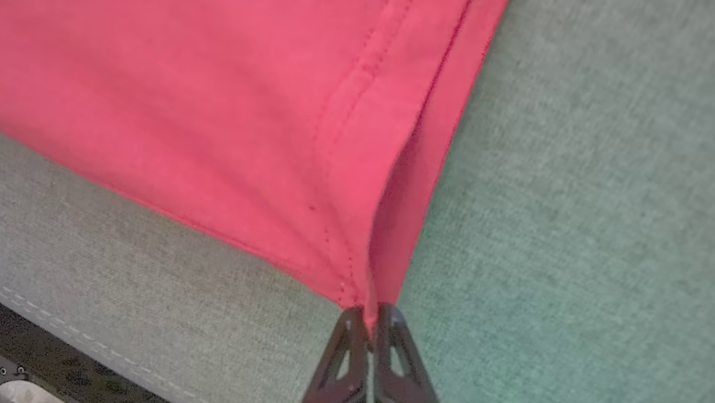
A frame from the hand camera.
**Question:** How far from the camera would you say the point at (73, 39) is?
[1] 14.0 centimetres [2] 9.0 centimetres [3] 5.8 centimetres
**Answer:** [1]

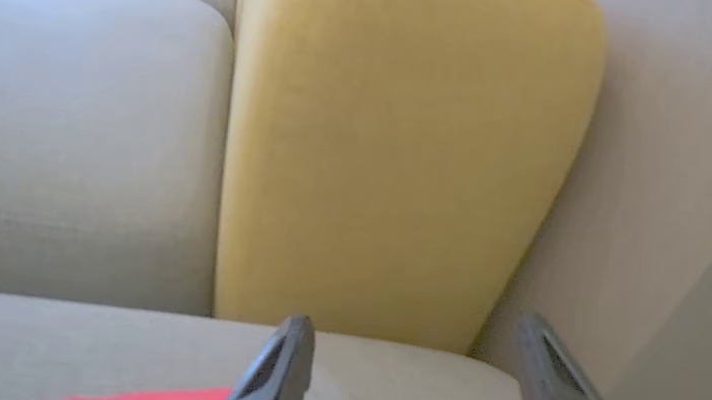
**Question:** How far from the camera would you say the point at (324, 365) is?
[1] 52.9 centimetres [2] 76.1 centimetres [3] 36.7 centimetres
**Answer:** [3]

